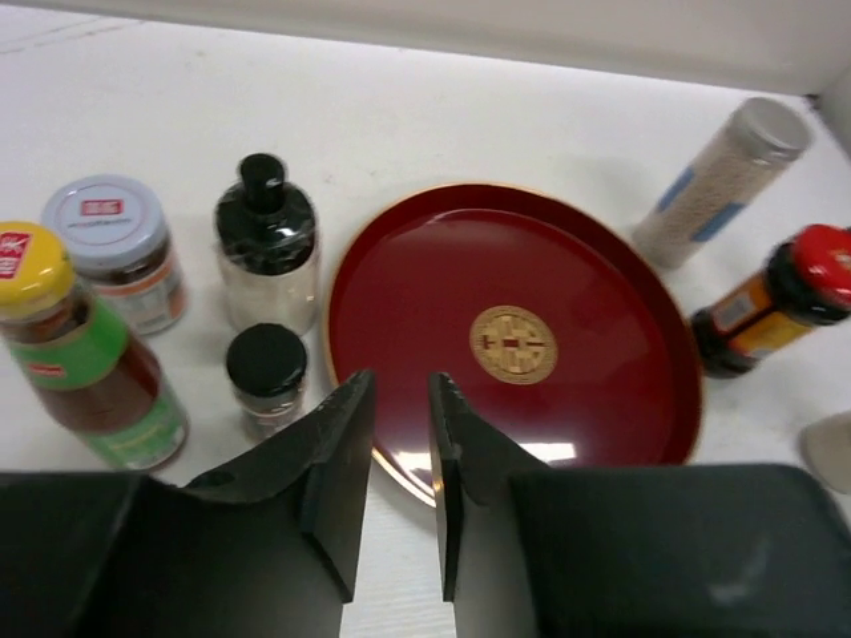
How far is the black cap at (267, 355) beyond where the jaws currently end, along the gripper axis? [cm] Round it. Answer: 7 centimeters
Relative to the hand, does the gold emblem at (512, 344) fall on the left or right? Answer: Right
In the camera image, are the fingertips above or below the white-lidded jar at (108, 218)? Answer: Below
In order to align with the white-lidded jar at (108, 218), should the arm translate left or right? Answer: Left
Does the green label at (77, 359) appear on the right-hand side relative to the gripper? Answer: No
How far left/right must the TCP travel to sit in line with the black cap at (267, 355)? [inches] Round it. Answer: 3 inches to the left
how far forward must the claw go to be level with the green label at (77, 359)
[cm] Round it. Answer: 4 centimeters
